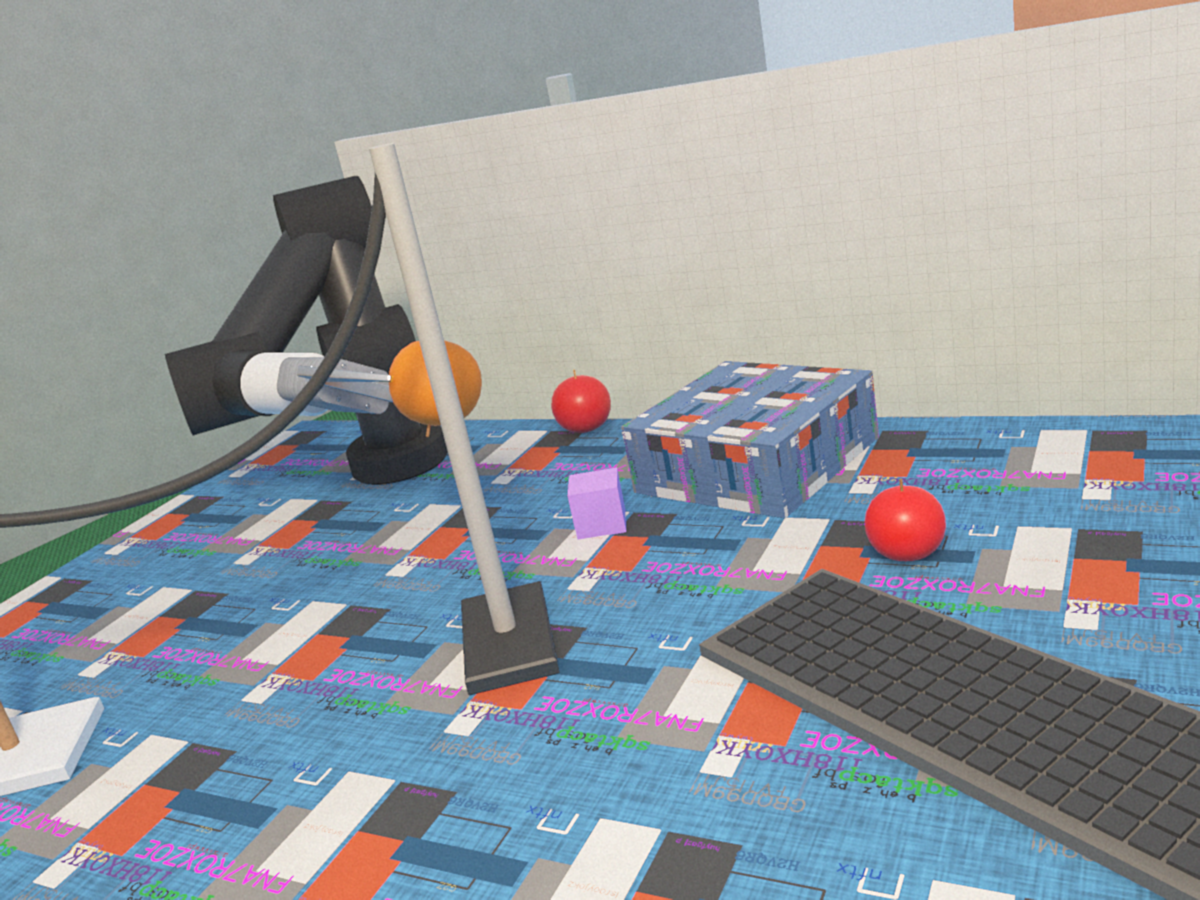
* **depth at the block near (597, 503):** 99 centimeters.
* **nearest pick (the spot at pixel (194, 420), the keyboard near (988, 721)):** The keyboard near (988, 721).
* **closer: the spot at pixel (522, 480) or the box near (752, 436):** The box near (752, 436).
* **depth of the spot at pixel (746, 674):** 75 centimeters.
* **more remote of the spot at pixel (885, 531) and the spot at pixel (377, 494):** The spot at pixel (377, 494).
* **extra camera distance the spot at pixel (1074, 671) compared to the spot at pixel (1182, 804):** 11 centimeters.
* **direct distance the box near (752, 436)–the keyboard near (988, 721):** 37 centimeters.
